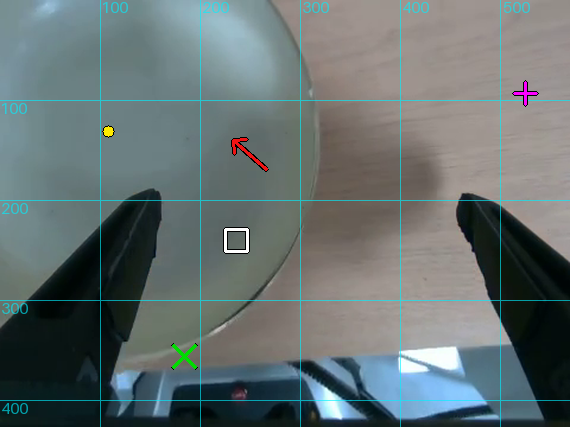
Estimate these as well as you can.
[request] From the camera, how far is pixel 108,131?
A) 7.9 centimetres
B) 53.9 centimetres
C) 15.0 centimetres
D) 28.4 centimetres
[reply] C) 15.0 centimetres
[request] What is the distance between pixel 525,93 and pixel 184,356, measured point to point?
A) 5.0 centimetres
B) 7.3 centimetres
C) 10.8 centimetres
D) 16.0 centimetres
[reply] D) 16.0 centimetres
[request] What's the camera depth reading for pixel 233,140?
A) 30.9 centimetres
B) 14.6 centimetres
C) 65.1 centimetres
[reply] B) 14.6 centimetres
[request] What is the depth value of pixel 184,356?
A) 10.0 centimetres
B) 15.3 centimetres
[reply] B) 15.3 centimetres
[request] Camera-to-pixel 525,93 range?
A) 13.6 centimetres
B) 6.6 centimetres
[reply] A) 13.6 centimetres
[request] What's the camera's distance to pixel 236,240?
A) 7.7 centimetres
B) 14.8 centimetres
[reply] B) 14.8 centimetres
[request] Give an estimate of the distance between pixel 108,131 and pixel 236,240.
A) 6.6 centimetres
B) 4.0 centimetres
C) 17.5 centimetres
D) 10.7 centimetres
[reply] A) 6.6 centimetres
